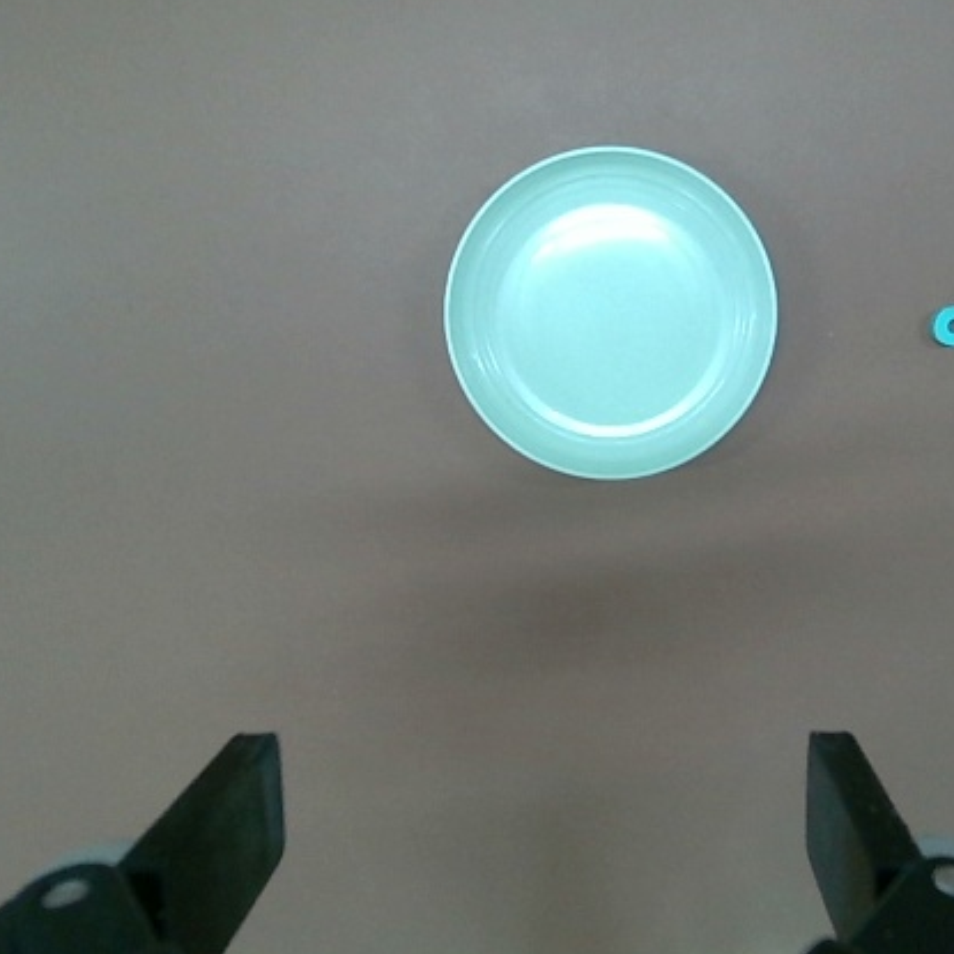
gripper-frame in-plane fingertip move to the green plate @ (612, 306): 1.6 cm right and 9.4 cm up
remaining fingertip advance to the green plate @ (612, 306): 39.4 cm
